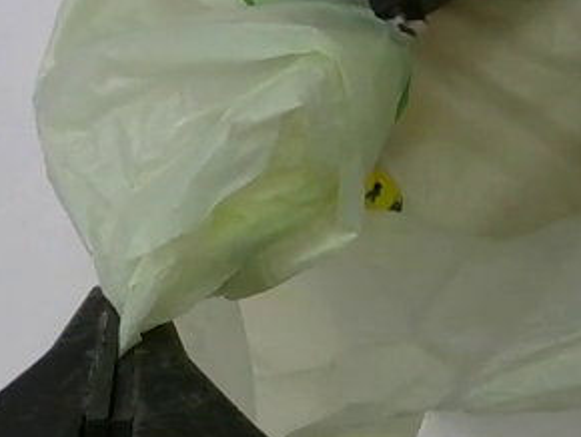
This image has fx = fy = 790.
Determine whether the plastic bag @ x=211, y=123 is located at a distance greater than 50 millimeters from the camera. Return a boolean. true
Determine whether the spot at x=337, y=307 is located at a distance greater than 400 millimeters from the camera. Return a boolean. false
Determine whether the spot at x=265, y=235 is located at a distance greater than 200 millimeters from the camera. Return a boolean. false
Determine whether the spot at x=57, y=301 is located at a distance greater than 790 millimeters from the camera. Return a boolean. false
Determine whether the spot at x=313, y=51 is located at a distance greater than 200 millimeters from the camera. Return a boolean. false
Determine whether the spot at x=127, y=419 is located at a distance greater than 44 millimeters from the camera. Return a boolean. true
